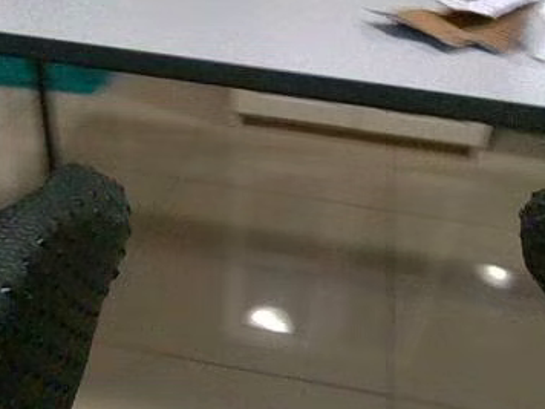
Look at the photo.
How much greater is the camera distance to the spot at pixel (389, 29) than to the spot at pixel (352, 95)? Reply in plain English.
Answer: Subtracting the depth of the spot at pixel (352, 95) from that of the spot at pixel (389, 29) gives 7.8cm.
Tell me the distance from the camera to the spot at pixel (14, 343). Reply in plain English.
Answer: The camera is separated from the spot at pixel (14, 343) by 6.7cm.
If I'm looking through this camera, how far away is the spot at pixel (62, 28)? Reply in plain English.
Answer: In camera coordinates, the spot at pixel (62, 28) has a depth of 45.1cm.
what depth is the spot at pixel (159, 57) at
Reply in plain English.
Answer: Measured from the camera, the spot at pixel (159, 57) is 42.9cm away.
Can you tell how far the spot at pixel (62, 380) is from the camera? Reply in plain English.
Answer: Looking through the camera, the spot at pixel (62, 380) is about 8.1cm away.
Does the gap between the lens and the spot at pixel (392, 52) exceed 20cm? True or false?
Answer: True.
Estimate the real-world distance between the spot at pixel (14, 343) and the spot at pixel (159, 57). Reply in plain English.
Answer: The 3D distance between the spot at pixel (14, 343) and the spot at pixel (159, 57) comes to 38.4cm.
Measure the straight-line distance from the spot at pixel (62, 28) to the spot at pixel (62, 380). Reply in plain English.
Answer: The straight-line distance between the spot at pixel (62, 28) and the spot at pixel (62, 380) is 42.0cm.
